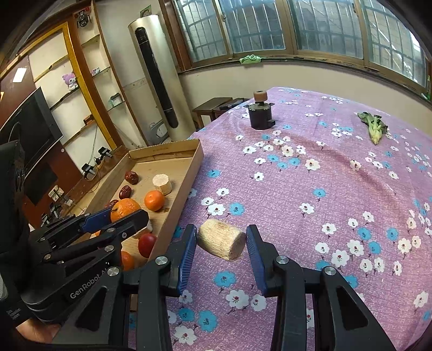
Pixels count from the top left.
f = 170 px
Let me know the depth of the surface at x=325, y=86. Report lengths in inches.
35.3
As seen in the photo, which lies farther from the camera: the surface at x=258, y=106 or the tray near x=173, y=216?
surface at x=258, y=106
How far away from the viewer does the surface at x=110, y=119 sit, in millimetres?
1503
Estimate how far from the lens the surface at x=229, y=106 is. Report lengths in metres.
1.301
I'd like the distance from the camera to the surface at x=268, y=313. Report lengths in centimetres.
13.0
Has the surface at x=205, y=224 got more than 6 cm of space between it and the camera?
Yes
